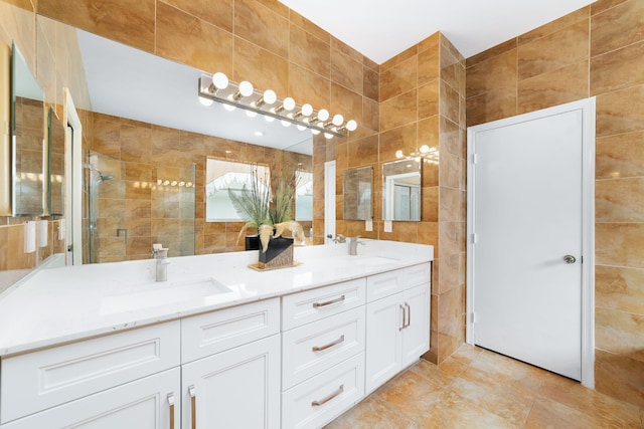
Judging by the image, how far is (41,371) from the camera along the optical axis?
711 millimetres

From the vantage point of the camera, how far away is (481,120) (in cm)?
234

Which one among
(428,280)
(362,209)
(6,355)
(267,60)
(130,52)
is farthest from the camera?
(362,209)

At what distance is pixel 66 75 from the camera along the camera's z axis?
1227 mm

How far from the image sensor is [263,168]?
5.68ft

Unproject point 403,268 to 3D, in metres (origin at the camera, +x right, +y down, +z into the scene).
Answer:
(0.56, 0.37, 1.84)

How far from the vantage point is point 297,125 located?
6.38 ft

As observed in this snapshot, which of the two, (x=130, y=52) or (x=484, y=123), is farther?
(x=484, y=123)

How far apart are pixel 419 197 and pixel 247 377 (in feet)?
5.73

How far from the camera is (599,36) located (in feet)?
5.85

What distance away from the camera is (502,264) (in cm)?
221

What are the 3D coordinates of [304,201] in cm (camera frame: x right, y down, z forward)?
(-13, -10, 200)

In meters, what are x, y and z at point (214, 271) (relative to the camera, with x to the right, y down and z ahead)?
(-0.62, 0.33, 1.53)

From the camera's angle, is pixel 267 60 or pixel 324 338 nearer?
pixel 324 338

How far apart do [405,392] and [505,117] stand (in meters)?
2.25

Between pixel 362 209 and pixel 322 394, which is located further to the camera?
pixel 362 209

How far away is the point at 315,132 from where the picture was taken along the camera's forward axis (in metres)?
2.07

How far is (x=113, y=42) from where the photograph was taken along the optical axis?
1249mm

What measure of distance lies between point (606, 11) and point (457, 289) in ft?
7.14

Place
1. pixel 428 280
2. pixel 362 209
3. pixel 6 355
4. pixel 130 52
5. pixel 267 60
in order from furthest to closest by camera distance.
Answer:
pixel 362 209, pixel 428 280, pixel 267 60, pixel 130 52, pixel 6 355

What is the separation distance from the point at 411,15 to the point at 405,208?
4.68ft

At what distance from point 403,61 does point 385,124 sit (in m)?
0.53

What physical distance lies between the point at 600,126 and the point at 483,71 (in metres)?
0.97
